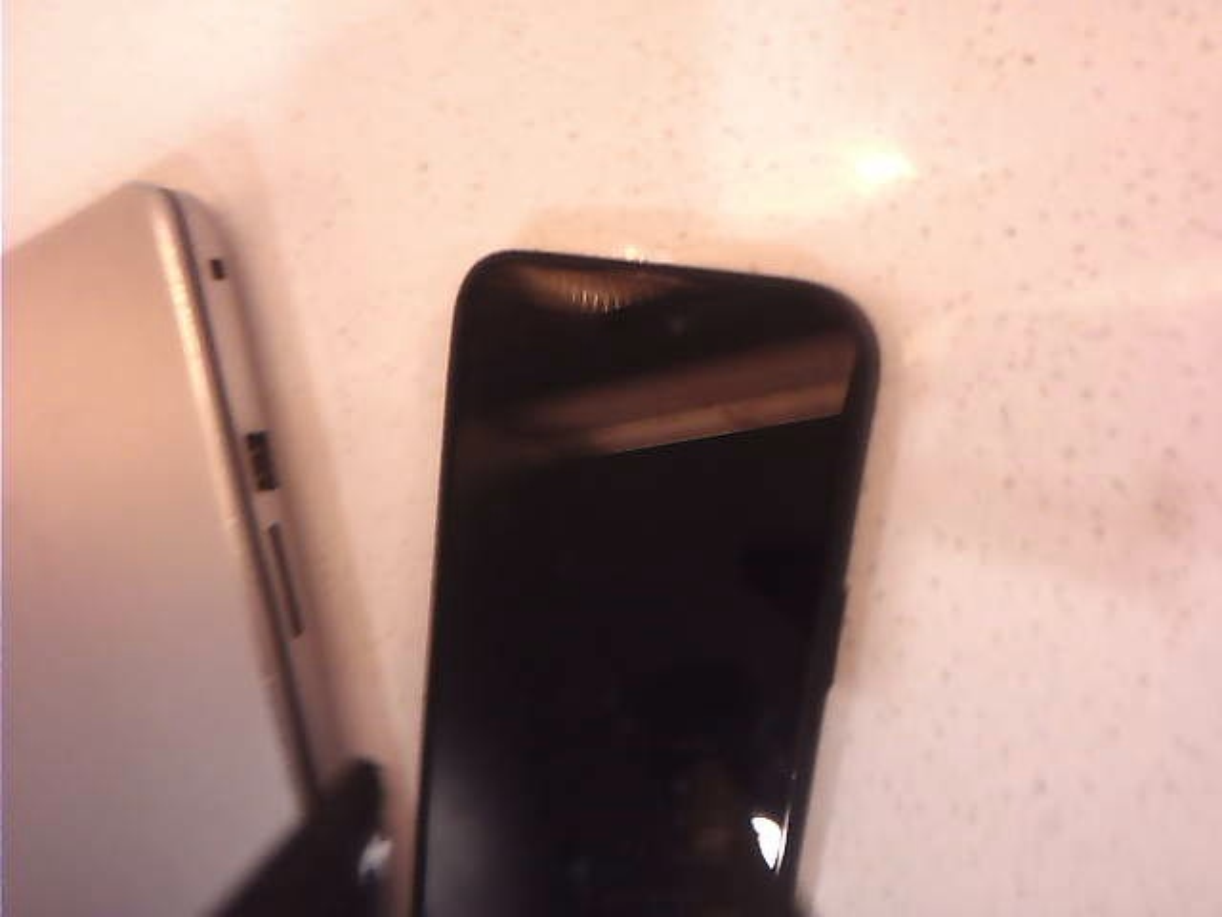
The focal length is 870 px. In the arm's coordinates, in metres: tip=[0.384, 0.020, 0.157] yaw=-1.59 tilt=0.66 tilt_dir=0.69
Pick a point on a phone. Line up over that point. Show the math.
Phone: pixel (638, 595)
Going straight down, the gripper lands at: (727, 657)
Gap right in the image ~ -0.017 m
Gap up in the image ~ 0.009 m
Image right, in the arm's axes = (cos(yaw), sin(yaw)) = (cos(-1.59), sin(-1.59)) = (-0.019, -1.000)
Image up, in the arm's axes = (-sin(yaw), cos(yaw)) = (1.000, -0.019)
Move = gap right * image right + gap up * image up = -0.017 * (-0.019, -1.000) + 0.009 * (1.000, -0.019) = (0.009, 0.017) m
Goal = tip + move = (0.384, 0.020) + (0.009, 0.017) = (0.393, 0.037) m
Distance to move = sqrt(0.009**2 + 0.017**2) = 0.019 m
Lined up before the move (within 0.02 m)? 0.019 < 0.02, so yes
